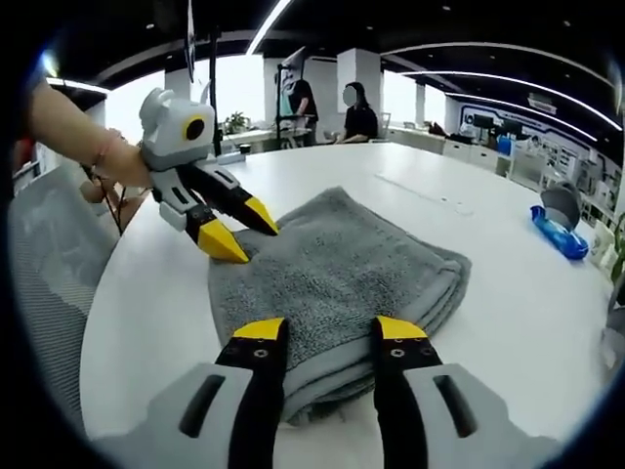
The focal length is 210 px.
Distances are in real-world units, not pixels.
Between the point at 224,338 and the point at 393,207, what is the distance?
288 millimetres

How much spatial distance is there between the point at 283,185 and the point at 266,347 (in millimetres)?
366

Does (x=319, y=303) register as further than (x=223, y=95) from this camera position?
No

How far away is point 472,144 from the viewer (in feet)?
6.836

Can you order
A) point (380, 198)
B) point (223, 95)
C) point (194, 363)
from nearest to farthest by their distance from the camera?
point (194, 363)
point (380, 198)
point (223, 95)

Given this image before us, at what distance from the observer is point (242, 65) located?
303.3cm

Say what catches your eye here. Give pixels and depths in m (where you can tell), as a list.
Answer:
- towel [342,278]: 0.144 m
- blue packet [559,230]

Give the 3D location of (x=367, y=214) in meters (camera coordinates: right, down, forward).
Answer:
(0.043, -0.013, 0.202)

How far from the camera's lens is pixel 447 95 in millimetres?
4979

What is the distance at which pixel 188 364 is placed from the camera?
0.323 ft

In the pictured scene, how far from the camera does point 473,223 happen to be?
0.271 meters

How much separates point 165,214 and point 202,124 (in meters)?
0.094

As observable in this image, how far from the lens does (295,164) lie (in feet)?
1.879

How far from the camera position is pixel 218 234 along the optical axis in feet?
0.511

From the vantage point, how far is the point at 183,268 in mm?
189

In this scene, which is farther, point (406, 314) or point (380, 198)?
point (380, 198)

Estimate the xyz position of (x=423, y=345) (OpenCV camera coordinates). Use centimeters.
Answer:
(4.6, 5.5, 7.7)

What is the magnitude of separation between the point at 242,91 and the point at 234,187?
4.425m
